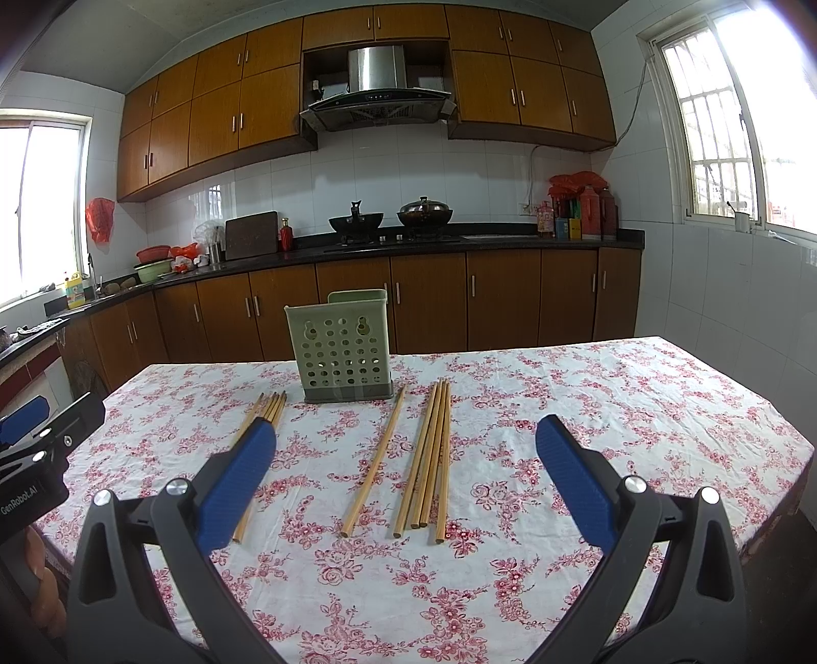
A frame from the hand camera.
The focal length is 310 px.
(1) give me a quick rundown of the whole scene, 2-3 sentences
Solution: A kitchen seen over a table with a floral cloth, where chopsticks are laid out near a perforated utensil holder. Behind it there's a dark counter with a stove, two pans and a range hood, plus wooden cabinets above and below. Windows on both sides let in bright light, and gripper jaws with blue pads are in the foreground.
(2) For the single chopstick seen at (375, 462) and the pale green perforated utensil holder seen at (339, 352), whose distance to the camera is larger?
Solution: The pale green perforated utensil holder.
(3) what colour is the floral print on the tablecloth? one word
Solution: Red
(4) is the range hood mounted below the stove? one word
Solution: No
